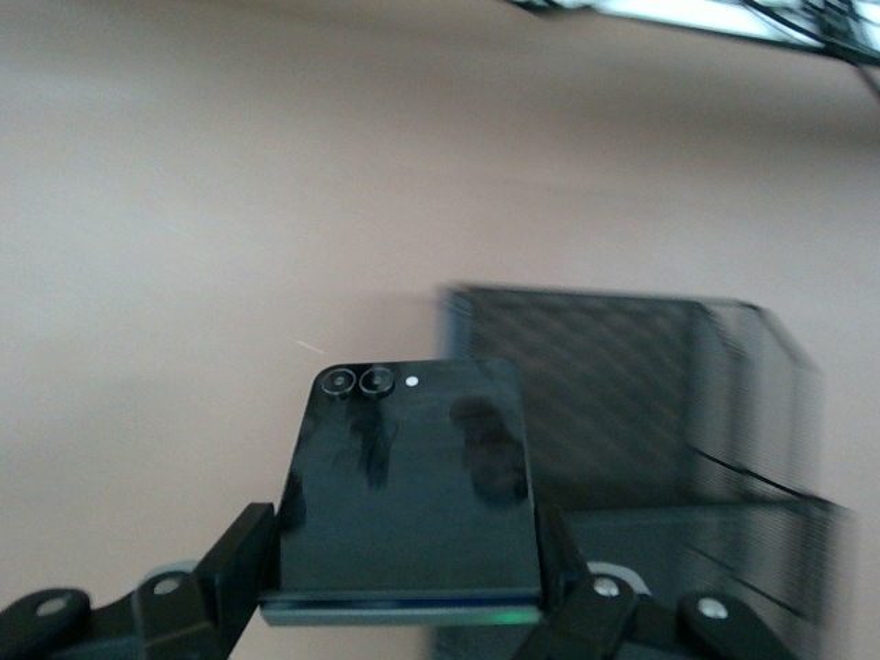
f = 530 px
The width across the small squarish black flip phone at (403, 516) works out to 0.068 m.
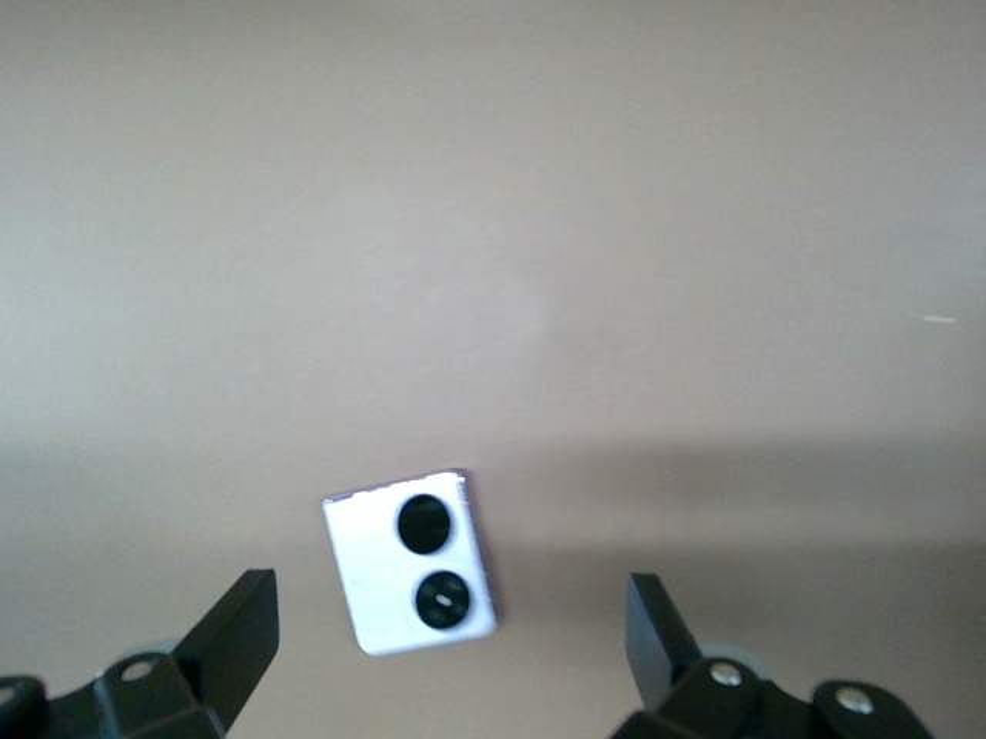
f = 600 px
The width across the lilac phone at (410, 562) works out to 0.079 m.
